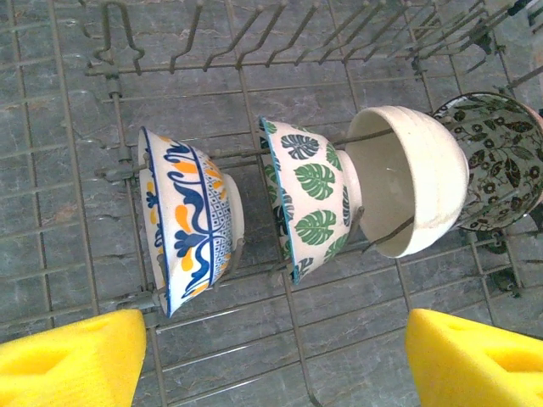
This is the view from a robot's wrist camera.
[INFO] the spot at pixel (87, 50) camera depth: 12.0 in
[INFO] distance camera to the spot at pixel (187, 103): 12.6 in
[INFO] the spot at pixel (335, 197) range from camera: 7.8 in
